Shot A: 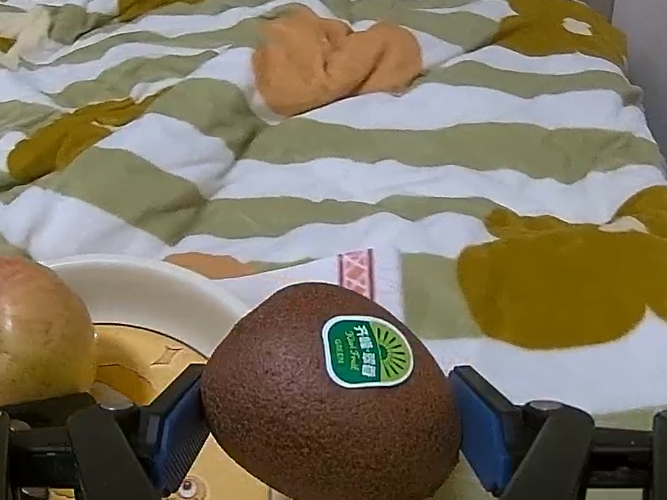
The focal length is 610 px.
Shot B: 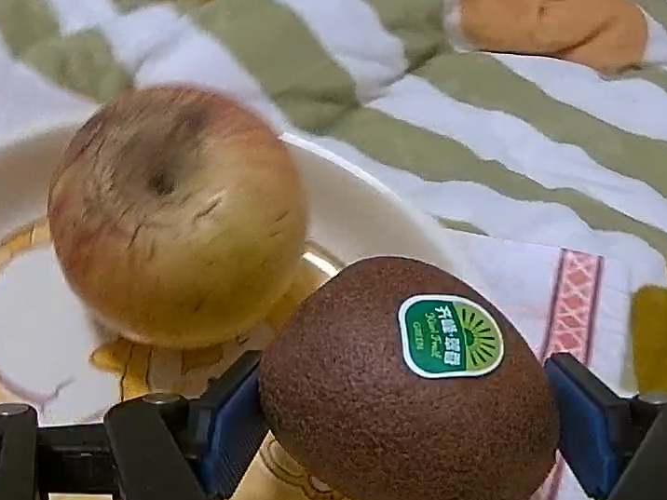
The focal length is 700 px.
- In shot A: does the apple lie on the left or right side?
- left
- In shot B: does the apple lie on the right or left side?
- left
